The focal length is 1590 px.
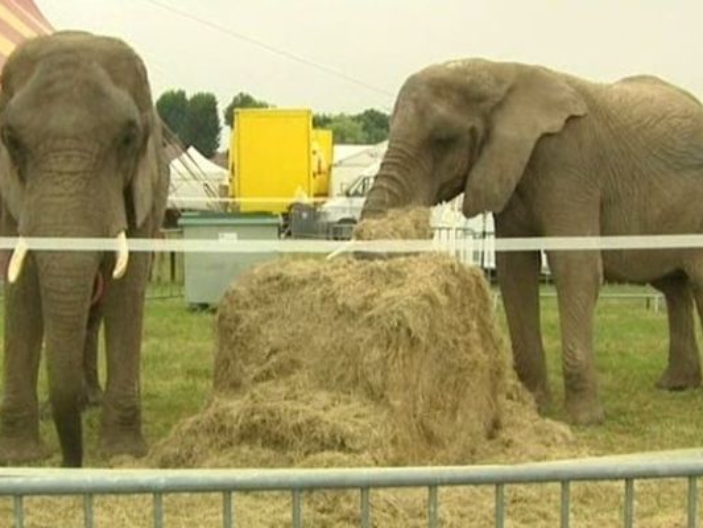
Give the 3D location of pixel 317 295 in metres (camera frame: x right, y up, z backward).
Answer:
(-0.18, -0.17, -8.56)

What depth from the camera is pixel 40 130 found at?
25.8 feet

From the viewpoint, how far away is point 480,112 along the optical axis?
10768 millimetres

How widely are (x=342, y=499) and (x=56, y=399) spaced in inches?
60.1

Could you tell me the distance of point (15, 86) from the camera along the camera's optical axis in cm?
821

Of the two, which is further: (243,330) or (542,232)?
(542,232)

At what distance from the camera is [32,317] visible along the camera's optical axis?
873 centimetres

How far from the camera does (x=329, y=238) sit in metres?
25.2

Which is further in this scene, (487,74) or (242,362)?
(487,74)

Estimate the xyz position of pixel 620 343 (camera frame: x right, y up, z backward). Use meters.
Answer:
(2.73, -0.81, -16.08)

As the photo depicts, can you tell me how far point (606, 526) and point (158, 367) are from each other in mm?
7150

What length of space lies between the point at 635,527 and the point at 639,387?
5598 millimetres

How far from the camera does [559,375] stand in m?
13.4

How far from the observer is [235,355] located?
8.75 m

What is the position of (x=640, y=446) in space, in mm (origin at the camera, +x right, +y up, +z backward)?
(1776, -1123, -9755)

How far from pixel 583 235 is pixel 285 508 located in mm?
4531

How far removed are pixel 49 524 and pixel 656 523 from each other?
273cm

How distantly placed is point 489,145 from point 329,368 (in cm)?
304

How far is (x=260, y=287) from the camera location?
8.89 meters

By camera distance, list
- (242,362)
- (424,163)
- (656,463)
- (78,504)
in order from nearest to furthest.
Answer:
1. (656,463)
2. (78,504)
3. (242,362)
4. (424,163)

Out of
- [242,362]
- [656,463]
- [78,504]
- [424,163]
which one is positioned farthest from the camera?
[424,163]

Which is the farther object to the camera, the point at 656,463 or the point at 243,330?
the point at 243,330

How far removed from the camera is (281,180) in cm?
3645
